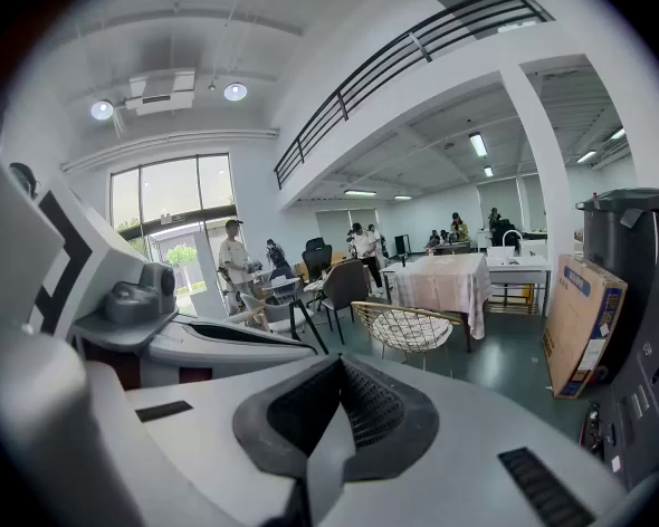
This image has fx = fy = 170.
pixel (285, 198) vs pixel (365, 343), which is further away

Pixel (285, 198) is the more distant one.

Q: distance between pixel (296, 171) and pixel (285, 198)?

They're about 0.90m apart.

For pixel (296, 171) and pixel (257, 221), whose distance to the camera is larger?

Pixel (257, 221) is deeper.

